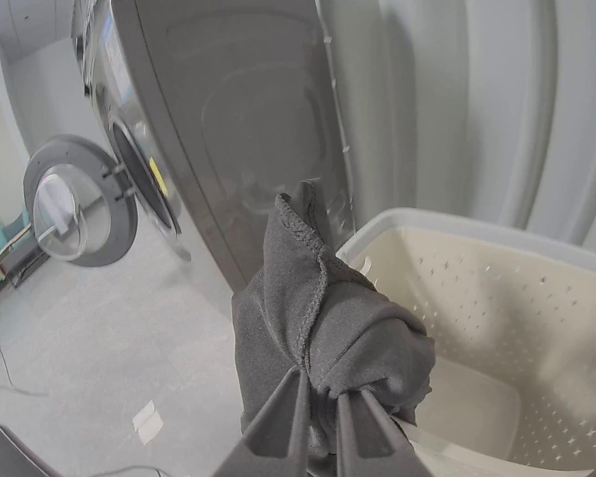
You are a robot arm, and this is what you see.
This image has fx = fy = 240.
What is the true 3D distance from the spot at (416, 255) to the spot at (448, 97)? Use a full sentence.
The spot at (416, 255) and the spot at (448, 97) are 41.9 cm apart.
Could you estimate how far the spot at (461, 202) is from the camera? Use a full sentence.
The distance between the camera and the spot at (461, 202) comes out to 59.4 cm.
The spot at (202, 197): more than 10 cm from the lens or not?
Yes
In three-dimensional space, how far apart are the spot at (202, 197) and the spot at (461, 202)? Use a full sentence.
The straight-line distance between the spot at (202, 197) and the spot at (461, 202) is 67.3 cm.
